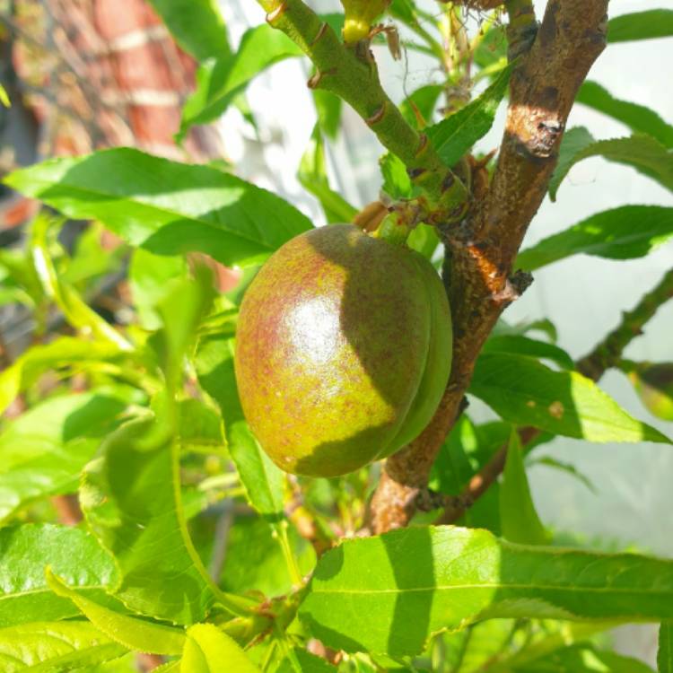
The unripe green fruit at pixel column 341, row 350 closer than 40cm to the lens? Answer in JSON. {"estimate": true}
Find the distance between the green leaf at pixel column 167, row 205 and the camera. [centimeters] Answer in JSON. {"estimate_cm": 23.5}
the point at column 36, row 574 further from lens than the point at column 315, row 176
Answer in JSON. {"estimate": false}
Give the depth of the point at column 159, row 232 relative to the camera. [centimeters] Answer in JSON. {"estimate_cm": 23.3}
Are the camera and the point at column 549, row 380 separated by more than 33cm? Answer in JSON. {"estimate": false}
